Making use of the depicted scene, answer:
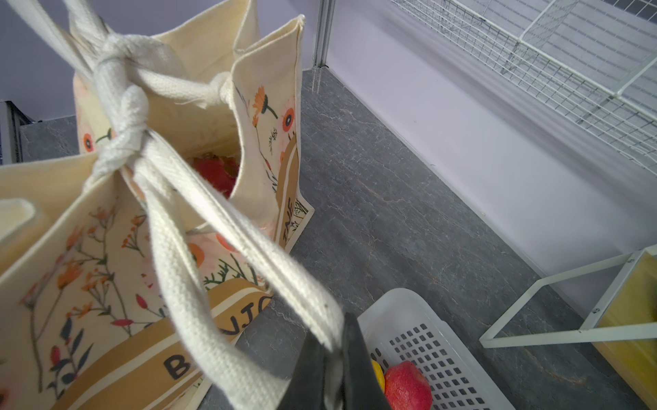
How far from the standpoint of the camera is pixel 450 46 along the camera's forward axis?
1.574 ft

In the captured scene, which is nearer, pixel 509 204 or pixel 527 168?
pixel 527 168

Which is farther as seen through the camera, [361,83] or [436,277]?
[361,83]

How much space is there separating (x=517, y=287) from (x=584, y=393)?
156 millimetres

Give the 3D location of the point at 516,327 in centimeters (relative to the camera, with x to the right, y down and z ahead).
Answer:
(31.9, 21.1, 39.7)

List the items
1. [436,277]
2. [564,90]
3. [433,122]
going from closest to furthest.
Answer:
1. [564,90]
2. [436,277]
3. [433,122]

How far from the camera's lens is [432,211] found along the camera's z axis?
0.503 meters

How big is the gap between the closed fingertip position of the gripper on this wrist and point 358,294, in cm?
30.1

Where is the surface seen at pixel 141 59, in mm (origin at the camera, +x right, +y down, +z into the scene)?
(-104, -71, 126)

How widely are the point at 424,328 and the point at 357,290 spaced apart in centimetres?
12.1

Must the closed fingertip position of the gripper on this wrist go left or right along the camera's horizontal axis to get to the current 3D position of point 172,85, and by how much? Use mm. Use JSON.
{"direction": "left", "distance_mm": 87}

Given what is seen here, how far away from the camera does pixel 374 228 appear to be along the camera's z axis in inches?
17.76

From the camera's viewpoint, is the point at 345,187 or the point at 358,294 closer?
the point at 358,294

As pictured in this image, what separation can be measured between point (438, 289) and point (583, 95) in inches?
12.33

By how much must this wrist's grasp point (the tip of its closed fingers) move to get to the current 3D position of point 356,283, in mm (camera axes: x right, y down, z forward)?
(41, 84, 290)

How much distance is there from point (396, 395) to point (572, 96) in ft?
1.248

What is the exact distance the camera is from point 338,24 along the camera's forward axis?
2.230 ft

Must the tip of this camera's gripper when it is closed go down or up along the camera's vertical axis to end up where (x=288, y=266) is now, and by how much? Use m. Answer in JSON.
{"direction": "up", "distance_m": 0.027}

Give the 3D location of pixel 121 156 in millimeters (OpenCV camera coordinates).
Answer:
(-91, -16, 99)

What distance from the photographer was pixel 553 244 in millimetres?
458

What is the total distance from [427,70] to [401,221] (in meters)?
0.336

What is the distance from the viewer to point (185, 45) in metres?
0.149

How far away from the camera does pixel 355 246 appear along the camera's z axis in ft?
1.380

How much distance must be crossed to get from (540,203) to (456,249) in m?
0.184

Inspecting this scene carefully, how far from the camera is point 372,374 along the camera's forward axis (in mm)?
64

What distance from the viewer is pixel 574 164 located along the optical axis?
39.7 centimetres

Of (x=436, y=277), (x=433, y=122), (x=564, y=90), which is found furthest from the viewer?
(x=433, y=122)
